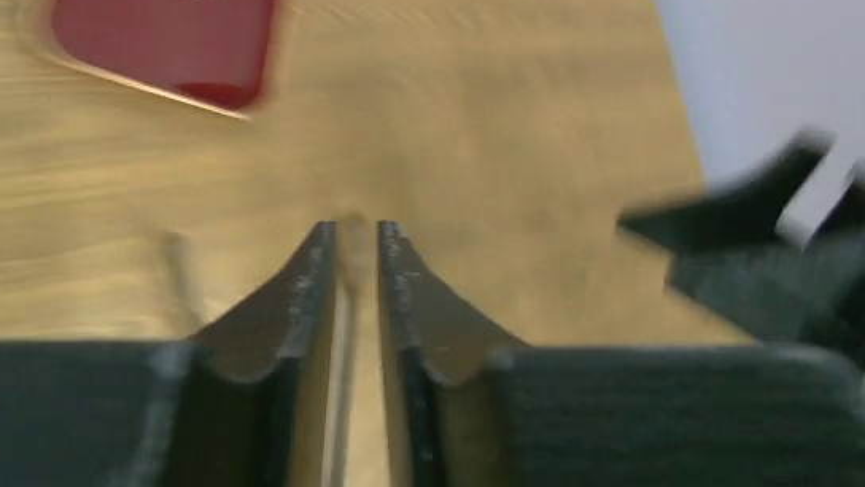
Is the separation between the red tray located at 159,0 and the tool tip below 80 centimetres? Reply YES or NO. YES
